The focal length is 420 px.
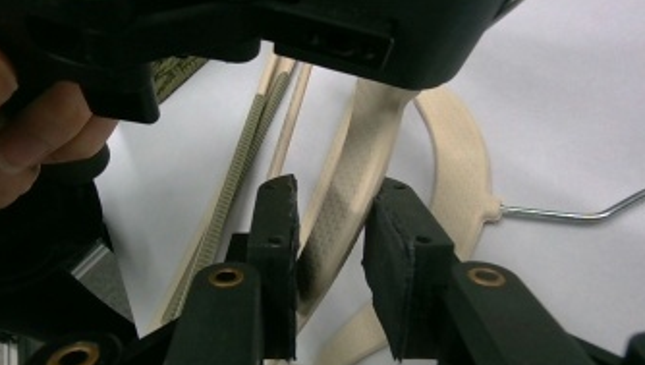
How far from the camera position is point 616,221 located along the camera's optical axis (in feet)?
0.428

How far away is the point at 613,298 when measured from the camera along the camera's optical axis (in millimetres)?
120

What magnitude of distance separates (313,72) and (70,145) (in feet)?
0.461

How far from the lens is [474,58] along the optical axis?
0.624ft

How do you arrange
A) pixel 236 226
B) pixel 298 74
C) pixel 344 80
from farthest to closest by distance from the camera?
pixel 298 74, pixel 344 80, pixel 236 226

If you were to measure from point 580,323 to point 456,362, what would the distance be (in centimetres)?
7.4

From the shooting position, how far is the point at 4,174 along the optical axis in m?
0.123

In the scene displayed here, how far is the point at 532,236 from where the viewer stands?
0.453ft

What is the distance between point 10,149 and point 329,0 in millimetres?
100

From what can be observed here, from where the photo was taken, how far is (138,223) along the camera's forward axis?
0.231 meters

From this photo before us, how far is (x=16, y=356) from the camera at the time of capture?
1240 mm

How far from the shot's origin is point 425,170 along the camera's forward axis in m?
0.169

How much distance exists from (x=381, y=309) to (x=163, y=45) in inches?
2.66

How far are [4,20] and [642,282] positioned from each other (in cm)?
16.2

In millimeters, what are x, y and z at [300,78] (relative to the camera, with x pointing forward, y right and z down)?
(235, -13, -58)

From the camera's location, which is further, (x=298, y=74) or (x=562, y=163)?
(x=298, y=74)

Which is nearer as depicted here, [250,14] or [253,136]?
[250,14]

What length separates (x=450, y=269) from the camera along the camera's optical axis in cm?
7.3

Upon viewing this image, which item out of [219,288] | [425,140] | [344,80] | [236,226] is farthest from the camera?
[344,80]

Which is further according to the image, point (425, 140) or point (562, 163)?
point (425, 140)

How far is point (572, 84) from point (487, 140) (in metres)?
0.037

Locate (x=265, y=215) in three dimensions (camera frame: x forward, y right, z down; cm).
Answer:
(8.6, -1.2, 0.7)

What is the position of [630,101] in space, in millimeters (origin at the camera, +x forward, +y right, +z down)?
(149, 105, -28)
